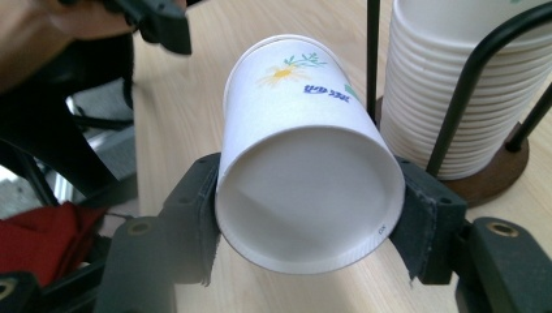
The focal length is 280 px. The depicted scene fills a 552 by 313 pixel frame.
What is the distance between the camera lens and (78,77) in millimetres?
356

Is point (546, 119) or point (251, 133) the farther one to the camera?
point (546, 119)

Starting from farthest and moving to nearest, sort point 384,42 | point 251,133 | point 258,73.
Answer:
point 384,42 > point 258,73 > point 251,133

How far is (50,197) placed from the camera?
110.6 cm

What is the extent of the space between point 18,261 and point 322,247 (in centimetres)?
30.6

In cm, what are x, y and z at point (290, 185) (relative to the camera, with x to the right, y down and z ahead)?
(0.4, 0.7, 6.6)

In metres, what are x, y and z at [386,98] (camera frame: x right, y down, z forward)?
(0.067, -0.035, 0.171)

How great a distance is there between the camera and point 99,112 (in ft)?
4.480

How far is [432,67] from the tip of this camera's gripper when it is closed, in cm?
7.5

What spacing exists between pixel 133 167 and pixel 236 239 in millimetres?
1195

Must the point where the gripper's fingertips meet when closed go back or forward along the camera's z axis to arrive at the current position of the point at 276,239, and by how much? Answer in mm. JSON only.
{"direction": "back", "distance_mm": 39}

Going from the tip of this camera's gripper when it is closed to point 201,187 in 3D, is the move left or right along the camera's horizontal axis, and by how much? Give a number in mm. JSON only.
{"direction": "left", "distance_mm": 26}

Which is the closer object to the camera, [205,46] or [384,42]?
[384,42]

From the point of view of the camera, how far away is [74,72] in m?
0.352

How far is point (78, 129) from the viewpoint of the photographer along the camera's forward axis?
1.571ft

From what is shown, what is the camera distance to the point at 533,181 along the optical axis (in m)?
0.179

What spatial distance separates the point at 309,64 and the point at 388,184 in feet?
0.142

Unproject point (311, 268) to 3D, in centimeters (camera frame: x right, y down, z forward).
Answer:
(1.0, 3.1, 7.9)

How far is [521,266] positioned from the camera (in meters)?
0.051

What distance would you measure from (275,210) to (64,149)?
0.517m

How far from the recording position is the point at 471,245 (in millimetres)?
61

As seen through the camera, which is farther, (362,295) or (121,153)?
(121,153)

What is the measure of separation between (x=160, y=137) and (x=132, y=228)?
24.6cm

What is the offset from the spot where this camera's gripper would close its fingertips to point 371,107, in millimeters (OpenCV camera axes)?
(60, -41, 91)

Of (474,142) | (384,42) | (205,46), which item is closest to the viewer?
(474,142)

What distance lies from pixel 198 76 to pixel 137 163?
124 mm

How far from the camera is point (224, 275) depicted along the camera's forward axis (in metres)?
0.194
